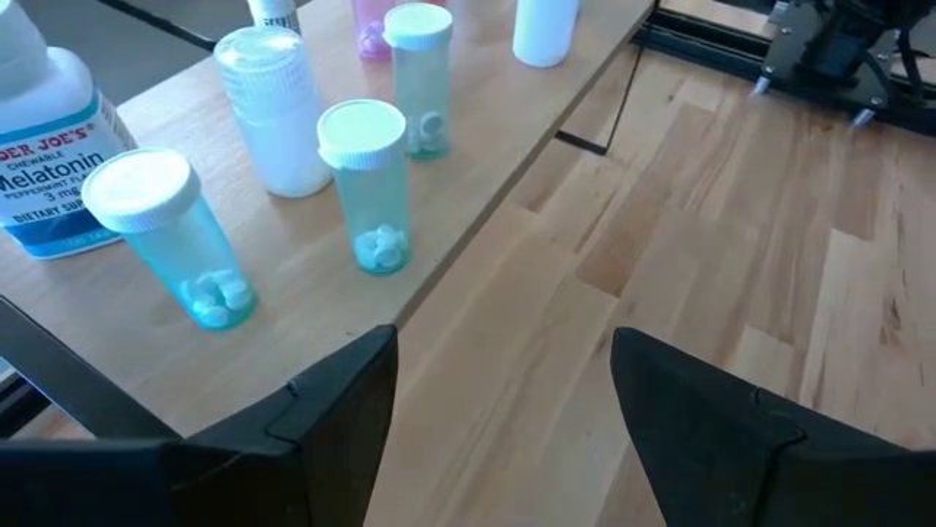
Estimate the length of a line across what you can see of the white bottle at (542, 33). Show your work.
Real size ≈ 3.3 cm
Edges: (515, 33), (572, 33)
Size in pixels = 572 − 515 = 57 px
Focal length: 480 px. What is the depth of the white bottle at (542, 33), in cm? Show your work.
Distance from the camera = focal length × real size ÷ size in pixels = 480 × 3.3 ÷ 57 = 27.8 cm
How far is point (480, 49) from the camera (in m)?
0.289
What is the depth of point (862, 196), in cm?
43.9
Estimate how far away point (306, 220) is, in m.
0.199
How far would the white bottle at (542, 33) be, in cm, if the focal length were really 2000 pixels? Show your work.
Distance from the camera = focal length × real size ÷ size in pixels = 2000 × 3.3 ÷ 57 = 115.8 cm
